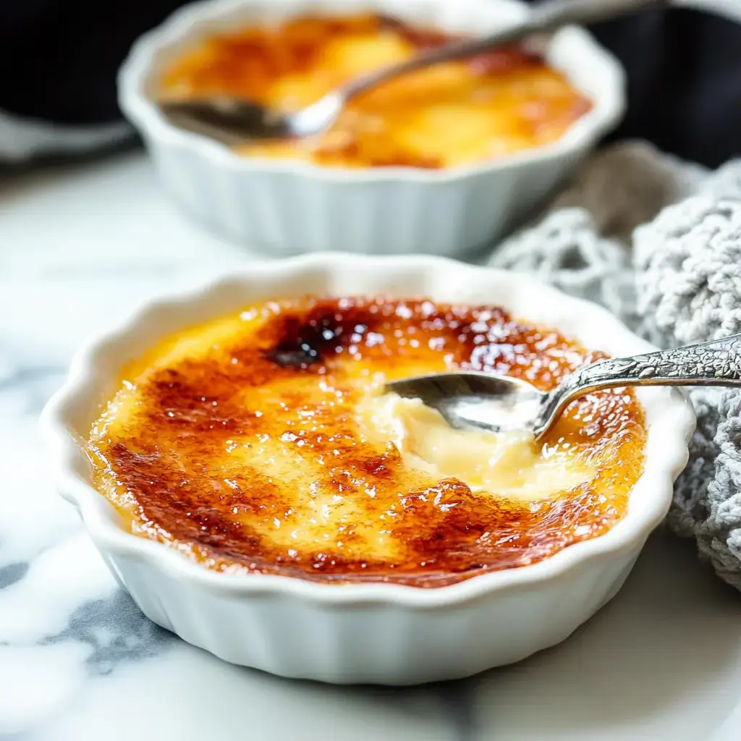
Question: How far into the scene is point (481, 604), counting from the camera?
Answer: 315 mm.

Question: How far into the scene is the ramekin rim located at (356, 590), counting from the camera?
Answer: 313 mm.

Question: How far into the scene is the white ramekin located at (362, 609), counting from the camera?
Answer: 312 mm.

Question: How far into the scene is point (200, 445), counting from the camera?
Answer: 362 mm.

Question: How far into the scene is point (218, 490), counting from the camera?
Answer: 348 mm.

